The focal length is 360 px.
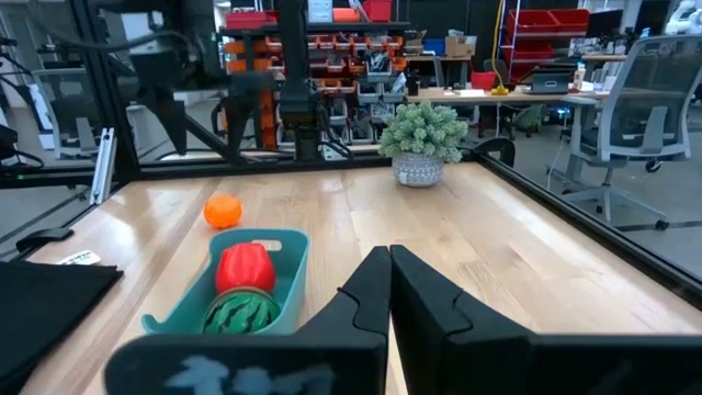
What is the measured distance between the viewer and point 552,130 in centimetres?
405.1

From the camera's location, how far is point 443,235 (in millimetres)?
473

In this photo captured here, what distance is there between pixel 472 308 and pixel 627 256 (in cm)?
44.7

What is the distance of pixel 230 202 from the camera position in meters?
0.504

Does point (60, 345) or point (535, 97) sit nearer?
point (60, 345)

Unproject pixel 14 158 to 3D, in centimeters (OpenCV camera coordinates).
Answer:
(-65.8, -7.8, 68.7)

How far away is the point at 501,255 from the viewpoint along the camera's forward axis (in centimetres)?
42.4

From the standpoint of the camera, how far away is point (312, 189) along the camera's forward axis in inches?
25.20

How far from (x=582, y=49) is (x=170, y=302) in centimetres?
434.6

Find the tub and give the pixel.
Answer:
[169,322]

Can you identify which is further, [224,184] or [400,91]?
[400,91]

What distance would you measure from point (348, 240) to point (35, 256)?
1.302 feet

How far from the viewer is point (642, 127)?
191.8 cm

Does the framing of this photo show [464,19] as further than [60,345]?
Yes

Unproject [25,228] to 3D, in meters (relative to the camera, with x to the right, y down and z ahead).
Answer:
(-2.138, 0.197, 2.305)

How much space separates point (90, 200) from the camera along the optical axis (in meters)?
0.600

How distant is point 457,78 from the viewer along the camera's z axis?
3.574 meters

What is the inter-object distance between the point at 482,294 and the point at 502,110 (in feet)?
12.006
